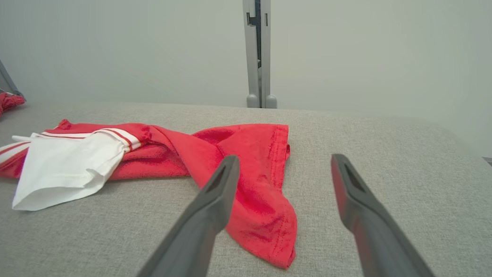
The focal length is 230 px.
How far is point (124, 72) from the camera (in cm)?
84.9
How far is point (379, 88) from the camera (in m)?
0.786
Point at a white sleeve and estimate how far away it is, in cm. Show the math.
Position in the image: (69, 166)
Edge pixels: (21, 175), (115, 167)
Size in pixels = sqrt((115 - 21)^2 + (175 - 167)^2) = 94 px
Physical size ≈ 11.7 cm
Depth = focal length * physical size / size in pixels = 230 * 11.7 / 94 = 28.6 cm
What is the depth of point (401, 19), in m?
0.666
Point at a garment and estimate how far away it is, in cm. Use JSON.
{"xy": [165, 153], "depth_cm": 30.3}
